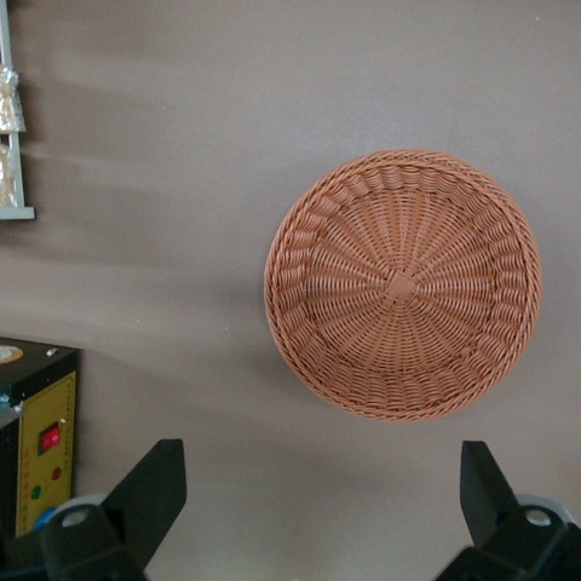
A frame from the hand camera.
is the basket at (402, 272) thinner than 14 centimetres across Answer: no
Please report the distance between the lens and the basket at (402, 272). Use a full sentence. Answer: Looking through the camera, the basket at (402, 272) is about 53.6 centimetres away.
